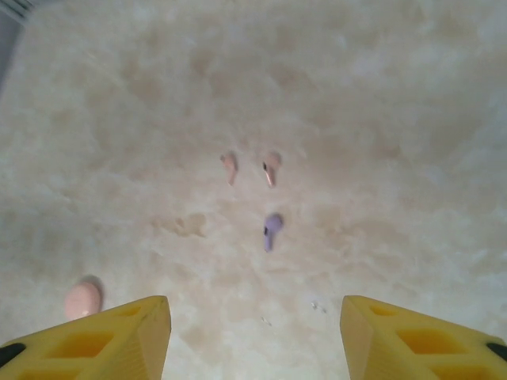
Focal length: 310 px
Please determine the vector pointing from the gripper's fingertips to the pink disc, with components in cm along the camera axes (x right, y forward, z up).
(-20.0, 26.7, -8.9)

